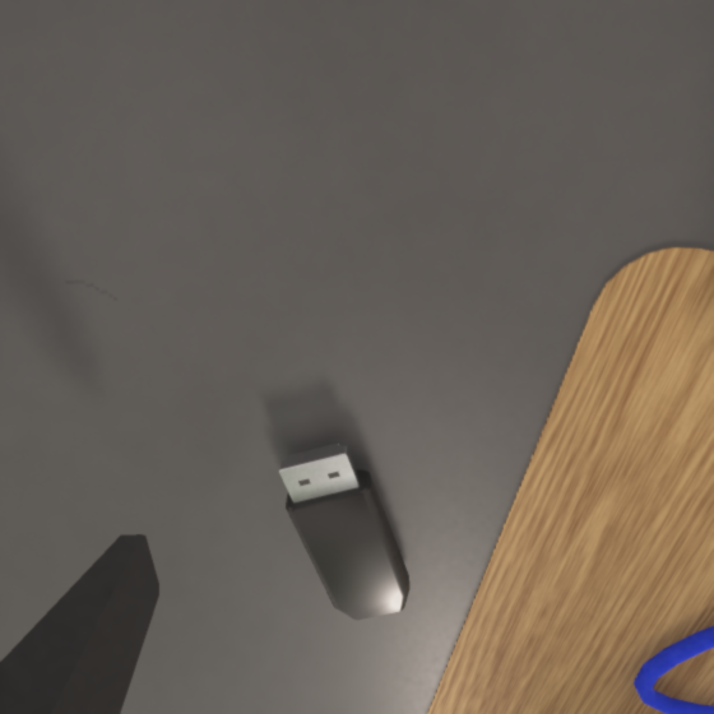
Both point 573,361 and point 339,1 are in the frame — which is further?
point 573,361

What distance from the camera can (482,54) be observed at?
0.090 meters

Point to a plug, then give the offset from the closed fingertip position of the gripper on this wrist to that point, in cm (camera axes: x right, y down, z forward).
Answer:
(346,532), offset (-1.7, -0.1, 1.0)

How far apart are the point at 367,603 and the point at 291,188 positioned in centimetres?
9.2

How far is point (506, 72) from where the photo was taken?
0.091 metres

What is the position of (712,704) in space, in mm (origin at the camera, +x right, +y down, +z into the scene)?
(98, 96, 168)

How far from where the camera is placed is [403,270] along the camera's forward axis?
0.107 metres

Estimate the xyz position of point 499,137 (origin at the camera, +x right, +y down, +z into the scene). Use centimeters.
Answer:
(2.2, -3.5, 9.6)

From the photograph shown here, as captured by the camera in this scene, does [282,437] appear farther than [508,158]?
Yes

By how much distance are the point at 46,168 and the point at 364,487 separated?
0.080 meters

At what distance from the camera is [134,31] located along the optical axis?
88mm

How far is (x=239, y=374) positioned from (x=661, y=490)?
0.093m

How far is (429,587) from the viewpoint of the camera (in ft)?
0.478

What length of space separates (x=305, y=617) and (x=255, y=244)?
0.315 feet

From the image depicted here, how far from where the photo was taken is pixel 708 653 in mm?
158

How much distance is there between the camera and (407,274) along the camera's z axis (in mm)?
107

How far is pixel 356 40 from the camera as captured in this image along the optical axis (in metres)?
0.089

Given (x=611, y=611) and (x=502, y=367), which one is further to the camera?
(x=611, y=611)
